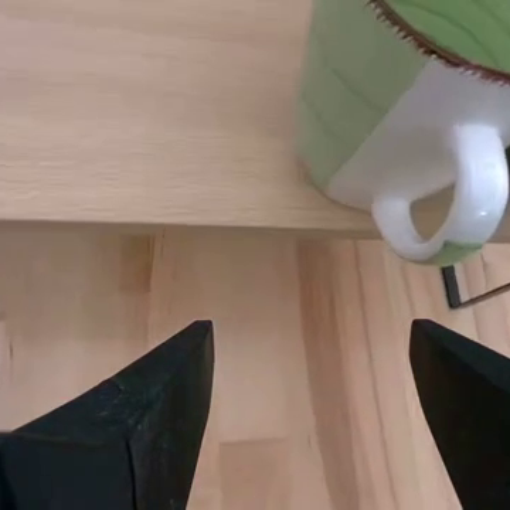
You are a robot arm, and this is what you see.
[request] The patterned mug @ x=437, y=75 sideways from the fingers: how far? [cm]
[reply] Something like 3.2 centimeters right.
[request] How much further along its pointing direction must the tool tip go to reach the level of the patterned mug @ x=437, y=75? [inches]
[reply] Still 1.3 inches.
